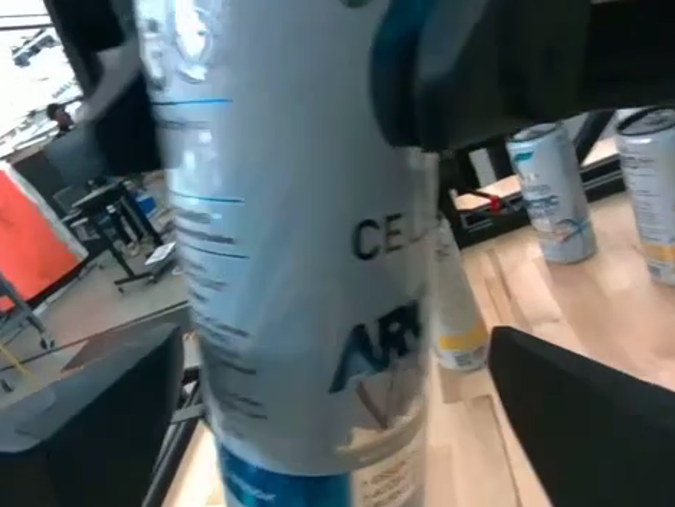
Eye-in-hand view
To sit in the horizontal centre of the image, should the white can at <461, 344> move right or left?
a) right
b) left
b
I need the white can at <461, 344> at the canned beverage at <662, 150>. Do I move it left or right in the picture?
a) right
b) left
a
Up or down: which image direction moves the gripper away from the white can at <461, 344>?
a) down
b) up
b
